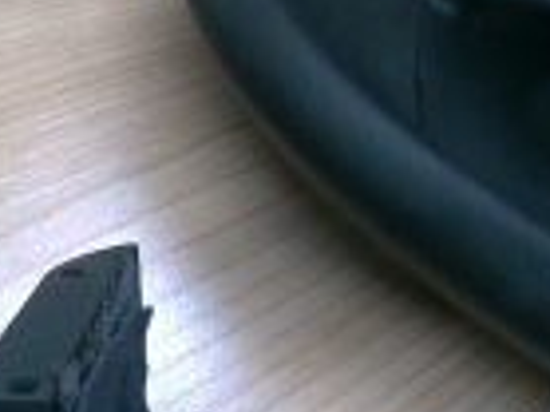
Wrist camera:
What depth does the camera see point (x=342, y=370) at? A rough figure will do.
17 cm

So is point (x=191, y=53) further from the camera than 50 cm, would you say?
no

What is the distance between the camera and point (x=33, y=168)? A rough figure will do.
17 cm

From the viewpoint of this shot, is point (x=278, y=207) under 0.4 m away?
yes

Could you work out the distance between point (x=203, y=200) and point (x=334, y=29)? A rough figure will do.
5 cm

